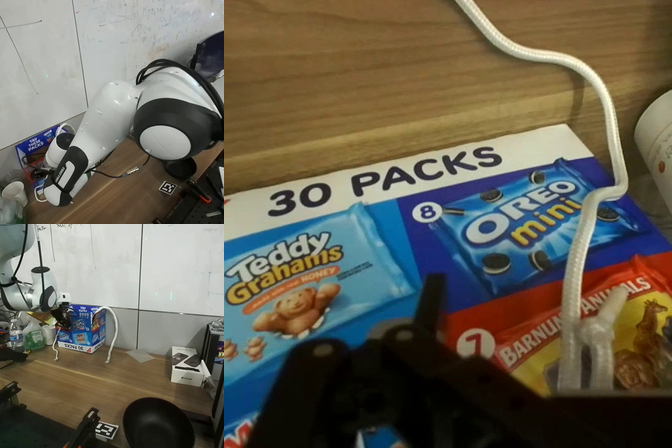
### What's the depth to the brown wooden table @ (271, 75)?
229 mm

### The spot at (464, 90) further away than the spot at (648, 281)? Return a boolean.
true

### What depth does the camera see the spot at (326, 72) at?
234 mm

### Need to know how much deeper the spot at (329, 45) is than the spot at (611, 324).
56 mm

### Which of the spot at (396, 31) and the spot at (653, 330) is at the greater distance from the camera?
the spot at (396, 31)

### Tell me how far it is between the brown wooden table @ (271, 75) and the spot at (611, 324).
194 mm

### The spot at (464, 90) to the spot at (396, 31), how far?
50 mm

